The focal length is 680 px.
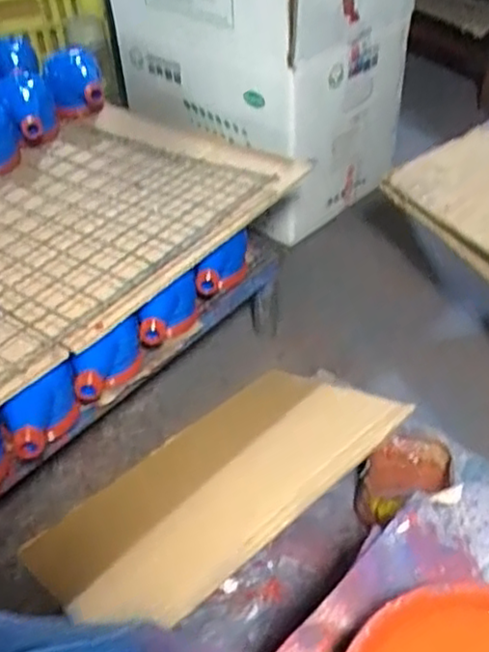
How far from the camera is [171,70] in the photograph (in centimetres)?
106.9

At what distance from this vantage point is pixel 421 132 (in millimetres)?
1437

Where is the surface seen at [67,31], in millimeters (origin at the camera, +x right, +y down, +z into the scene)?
(-358, -594, 1340)

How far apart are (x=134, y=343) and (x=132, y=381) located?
1.71 inches

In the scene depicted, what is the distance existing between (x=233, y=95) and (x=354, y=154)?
232mm

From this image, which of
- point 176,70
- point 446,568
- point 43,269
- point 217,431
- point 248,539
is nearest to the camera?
point 446,568

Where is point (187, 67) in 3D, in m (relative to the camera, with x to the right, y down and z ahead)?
(-0.090, -0.408, 1.052)

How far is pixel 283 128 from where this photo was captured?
95.3cm

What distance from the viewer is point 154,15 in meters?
1.05

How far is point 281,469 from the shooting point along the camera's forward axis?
27.64 inches

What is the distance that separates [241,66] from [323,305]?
0.37 m

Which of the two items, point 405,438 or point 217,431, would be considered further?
point 217,431

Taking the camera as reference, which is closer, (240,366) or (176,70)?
(240,366)

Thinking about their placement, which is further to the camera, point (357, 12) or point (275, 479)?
point (357, 12)

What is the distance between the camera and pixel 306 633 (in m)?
0.45

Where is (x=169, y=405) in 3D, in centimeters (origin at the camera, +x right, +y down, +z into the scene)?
(-9.9, 10.4, 89.8)

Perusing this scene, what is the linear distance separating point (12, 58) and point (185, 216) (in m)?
0.45

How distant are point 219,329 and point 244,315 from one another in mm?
42

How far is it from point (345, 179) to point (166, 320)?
1.677ft

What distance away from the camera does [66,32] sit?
4.404ft

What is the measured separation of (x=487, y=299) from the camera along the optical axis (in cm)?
106.6

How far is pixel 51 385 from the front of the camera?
0.63 metres

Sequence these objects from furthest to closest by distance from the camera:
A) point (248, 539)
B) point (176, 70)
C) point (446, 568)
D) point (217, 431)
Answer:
point (176, 70) → point (217, 431) → point (248, 539) → point (446, 568)
